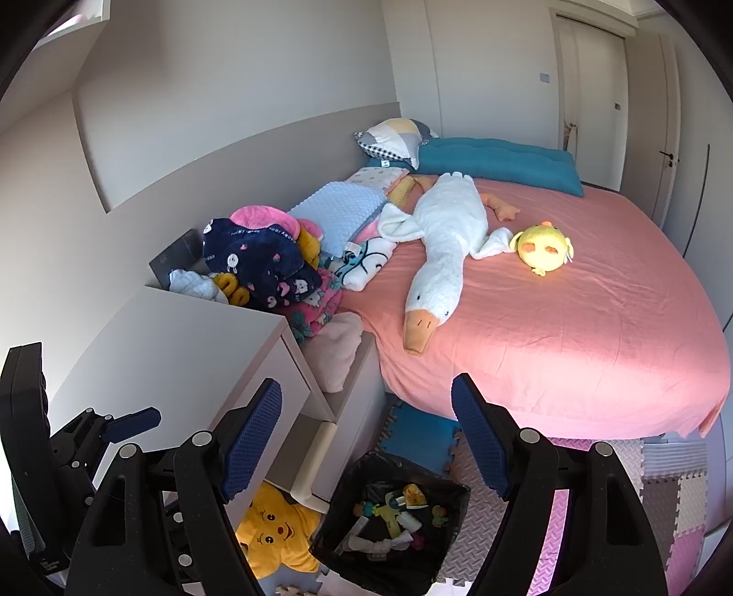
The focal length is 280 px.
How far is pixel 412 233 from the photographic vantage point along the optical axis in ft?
2.991

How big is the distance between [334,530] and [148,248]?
0.927 m

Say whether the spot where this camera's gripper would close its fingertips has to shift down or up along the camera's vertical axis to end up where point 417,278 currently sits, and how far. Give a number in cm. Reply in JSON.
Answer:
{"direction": "up", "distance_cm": 11.6}

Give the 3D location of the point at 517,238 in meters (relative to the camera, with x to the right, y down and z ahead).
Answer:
(0.529, -0.246, 0.861)

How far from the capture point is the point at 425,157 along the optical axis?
151.1 centimetres

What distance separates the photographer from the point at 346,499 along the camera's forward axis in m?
0.673

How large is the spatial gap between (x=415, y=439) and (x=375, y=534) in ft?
1.254

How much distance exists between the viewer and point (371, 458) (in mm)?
711

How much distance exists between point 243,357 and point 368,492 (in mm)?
703

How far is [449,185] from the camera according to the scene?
97.1cm

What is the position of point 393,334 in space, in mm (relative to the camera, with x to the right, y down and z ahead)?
(72, 69, 745)

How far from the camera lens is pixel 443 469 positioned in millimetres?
825

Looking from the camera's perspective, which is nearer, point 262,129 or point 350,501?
point 350,501

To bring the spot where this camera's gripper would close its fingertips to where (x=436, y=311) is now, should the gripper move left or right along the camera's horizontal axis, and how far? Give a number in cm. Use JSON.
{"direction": "right", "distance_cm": 16.8}

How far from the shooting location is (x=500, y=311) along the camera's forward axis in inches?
27.53

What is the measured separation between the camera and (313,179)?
1185 mm

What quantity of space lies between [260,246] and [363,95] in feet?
5.172

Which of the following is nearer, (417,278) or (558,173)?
(417,278)

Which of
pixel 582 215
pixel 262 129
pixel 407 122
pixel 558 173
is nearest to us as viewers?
pixel 262 129

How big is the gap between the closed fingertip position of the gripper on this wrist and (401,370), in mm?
694

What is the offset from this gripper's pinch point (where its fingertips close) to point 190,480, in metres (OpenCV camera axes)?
(-0.049, 0.011, -0.075)

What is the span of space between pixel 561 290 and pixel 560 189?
3.311 feet

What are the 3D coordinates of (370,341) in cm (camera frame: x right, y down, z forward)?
(1.2, 9.0, 75.3)

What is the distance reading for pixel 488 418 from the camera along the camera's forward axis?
8.8 centimetres

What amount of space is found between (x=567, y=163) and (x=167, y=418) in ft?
6.910

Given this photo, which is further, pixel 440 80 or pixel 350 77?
pixel 440 80

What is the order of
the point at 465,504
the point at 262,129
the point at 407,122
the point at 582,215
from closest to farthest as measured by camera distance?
the point at 465,504
the point at 262,129
the point at 582,215
the point at 407,122
